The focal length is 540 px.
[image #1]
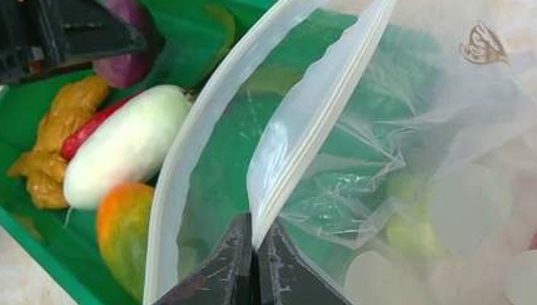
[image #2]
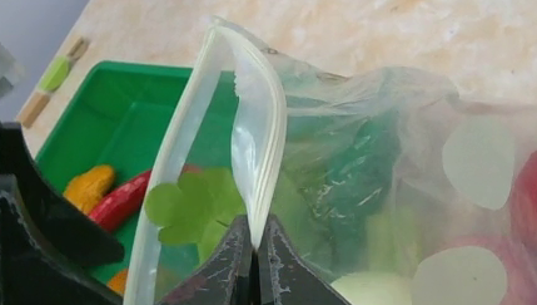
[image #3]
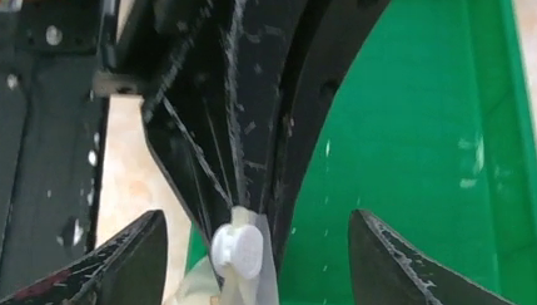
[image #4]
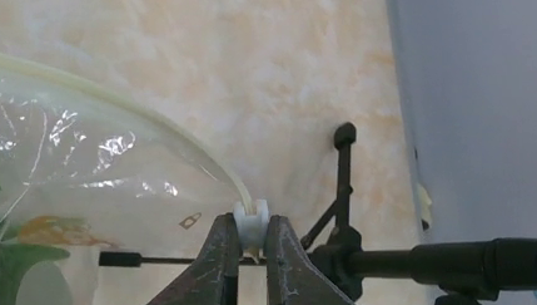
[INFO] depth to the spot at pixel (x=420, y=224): 437 millimetres.
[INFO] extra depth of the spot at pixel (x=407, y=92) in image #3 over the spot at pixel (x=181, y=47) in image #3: 305 millimetres.
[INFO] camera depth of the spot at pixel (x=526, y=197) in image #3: 387 millimetres.
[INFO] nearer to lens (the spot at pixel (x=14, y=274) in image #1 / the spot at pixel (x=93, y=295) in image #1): The spot at pixel (x=93, y=295) in image #1.
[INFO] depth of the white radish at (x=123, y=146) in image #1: 406 millimetres.
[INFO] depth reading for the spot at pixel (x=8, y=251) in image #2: 259 millimetres.
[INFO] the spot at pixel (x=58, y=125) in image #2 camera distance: 579 millimetres.
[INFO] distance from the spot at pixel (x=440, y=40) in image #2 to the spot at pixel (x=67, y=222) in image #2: 310 millimetres.
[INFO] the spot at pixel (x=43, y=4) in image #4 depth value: 291 millimetres.
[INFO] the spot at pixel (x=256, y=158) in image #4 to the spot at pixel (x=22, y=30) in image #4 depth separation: 70 millimetres.
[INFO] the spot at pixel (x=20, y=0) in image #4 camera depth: 285 millimetres.
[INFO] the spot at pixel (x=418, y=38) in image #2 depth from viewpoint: 438 millimetres.
